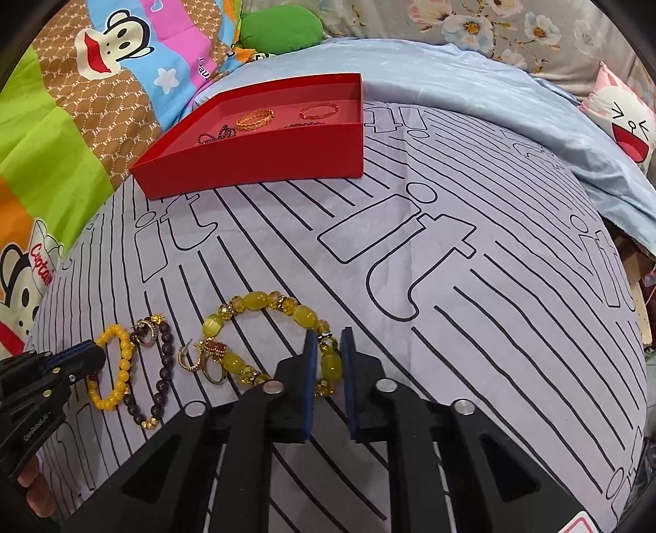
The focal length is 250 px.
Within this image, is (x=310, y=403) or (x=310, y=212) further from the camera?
(x=310, y=212)

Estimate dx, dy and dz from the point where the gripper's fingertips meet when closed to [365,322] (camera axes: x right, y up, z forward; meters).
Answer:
(0.018, 0.012, 0.002)

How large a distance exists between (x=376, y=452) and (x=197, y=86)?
65.9 centimetres

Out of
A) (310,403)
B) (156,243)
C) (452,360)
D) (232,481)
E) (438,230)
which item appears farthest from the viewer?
(156,243)

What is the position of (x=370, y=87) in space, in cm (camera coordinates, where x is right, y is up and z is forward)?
(6.4, 29.0, 30.9)

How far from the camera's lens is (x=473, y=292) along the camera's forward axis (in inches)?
5.21

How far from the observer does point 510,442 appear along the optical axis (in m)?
0.046

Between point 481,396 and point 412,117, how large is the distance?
1.071 ft

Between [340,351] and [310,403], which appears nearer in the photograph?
[310,403]

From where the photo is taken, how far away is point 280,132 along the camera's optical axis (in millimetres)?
167

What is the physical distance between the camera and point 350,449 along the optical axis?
0.097 m

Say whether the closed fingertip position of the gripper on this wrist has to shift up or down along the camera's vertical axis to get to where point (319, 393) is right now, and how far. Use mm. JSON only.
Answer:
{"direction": "down", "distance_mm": 20}

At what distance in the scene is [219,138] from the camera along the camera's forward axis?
0.895 ft

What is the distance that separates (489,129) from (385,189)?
9.54 inches

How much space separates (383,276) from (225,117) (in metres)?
0.405

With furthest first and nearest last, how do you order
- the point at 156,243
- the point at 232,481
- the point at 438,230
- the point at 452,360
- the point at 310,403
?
the point at 156,243 > the point at 438,230 > the point at 452,360 > the point at 310,403 > the point at 232,481

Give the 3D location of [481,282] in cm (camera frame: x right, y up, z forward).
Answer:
(9.3, -0.4, 13.5)

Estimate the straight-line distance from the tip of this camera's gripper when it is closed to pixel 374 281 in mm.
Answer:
44

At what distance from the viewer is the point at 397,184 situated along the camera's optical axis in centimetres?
19.3

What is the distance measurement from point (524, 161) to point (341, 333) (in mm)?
295

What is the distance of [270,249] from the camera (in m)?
0.166

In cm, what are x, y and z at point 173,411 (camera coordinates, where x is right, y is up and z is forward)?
(-8.9, -7.7, 11.0)

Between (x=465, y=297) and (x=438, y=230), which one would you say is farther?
(x=438, y=230)

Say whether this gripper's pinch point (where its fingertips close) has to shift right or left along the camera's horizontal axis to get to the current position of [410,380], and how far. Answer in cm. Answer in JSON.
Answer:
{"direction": "right", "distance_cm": 3.8}

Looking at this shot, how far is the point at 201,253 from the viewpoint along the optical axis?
17.1cm

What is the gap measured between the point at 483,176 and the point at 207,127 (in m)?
0.383

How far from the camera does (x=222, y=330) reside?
137 mm
